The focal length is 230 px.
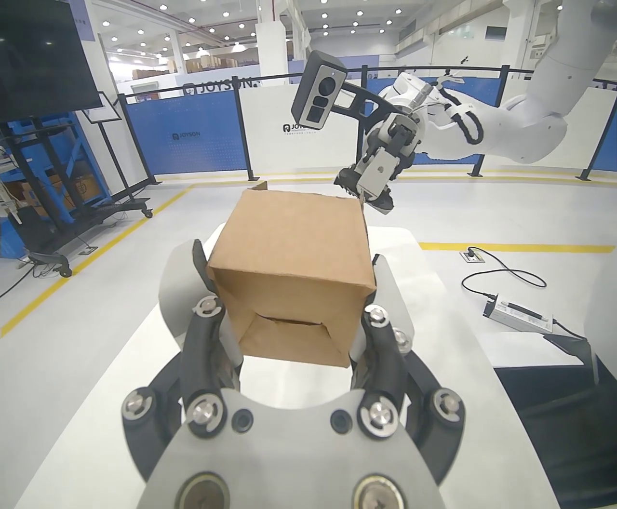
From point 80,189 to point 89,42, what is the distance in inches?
62.45

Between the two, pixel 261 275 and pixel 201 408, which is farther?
pixel 261 275

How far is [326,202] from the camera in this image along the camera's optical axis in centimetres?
14.5

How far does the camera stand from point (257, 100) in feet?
8.495

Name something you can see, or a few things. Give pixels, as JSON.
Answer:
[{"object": "ribbed black cable", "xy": [469, 126]}]

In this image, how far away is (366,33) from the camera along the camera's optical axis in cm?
445.4

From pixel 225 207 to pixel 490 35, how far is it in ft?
17.762

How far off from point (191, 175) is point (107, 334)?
8.827 feet

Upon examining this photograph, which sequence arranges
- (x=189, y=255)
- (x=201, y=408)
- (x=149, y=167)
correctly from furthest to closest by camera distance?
1. (x=149, y=167)
2. (x=189, y=255)
3. (x=201, y=408)

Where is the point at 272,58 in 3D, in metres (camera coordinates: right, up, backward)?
(-0.362, 3.233, -3.579)

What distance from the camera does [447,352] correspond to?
1.183 ft

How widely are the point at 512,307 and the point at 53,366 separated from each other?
2.250 metres

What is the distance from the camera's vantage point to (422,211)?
6.961 ft

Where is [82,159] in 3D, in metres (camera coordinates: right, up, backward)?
(-2.268, 1.056, -2.309)

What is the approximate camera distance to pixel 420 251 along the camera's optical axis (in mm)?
599

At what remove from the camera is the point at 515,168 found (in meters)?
2.843

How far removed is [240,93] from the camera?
101.18 inches

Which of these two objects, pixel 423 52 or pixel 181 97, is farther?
pixel 423 52
